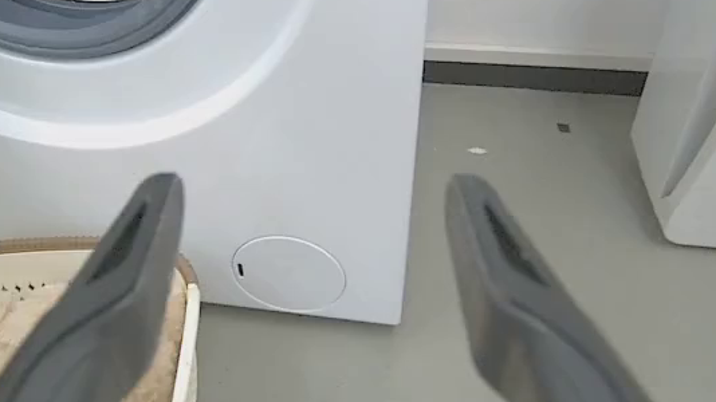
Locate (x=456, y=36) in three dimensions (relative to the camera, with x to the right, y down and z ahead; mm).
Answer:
(149, -253, 1013)

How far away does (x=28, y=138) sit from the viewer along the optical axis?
0.574 metres

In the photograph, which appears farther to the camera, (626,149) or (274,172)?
(626,149)

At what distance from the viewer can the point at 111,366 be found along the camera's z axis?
3.10 inches

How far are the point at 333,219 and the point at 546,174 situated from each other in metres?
0.428

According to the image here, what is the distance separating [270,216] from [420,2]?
0.812 feet

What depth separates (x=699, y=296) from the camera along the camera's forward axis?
76.4 cm

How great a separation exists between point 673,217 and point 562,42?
13.31 inches

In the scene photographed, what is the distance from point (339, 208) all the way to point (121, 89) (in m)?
0.215

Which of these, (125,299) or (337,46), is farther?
(337,46)

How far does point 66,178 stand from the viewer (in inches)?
23.61

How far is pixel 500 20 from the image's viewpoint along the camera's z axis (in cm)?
98.6

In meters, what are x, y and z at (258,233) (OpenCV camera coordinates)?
(-0.095, 0.030, 0.620)

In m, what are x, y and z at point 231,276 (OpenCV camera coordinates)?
(-0.129, 0.075, 0.664)

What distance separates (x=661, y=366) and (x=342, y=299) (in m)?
0.326

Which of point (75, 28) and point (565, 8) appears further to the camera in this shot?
point (565, 8)

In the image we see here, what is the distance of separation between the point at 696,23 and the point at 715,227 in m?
0.230

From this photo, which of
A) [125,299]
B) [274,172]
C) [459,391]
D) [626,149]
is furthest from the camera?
[626,149]

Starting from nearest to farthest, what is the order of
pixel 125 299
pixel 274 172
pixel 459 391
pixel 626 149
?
pixel 125 299
pixel 274 172
pixel 459 391
pixel 626 149

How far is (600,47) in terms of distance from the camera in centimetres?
99.9

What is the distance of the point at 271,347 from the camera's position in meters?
0.704

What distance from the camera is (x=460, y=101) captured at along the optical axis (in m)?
1.055

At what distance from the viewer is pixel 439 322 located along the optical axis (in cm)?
73.2
